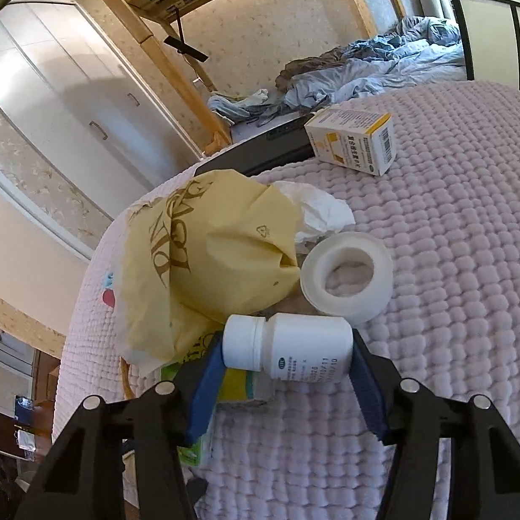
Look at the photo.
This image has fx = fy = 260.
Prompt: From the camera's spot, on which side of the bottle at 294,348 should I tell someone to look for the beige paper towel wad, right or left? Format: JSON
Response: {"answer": "left"}

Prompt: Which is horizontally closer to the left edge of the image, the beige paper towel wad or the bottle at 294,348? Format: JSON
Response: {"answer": "the beige paper towel wad"}

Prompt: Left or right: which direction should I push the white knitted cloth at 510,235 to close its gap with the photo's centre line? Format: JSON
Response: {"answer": "left"}

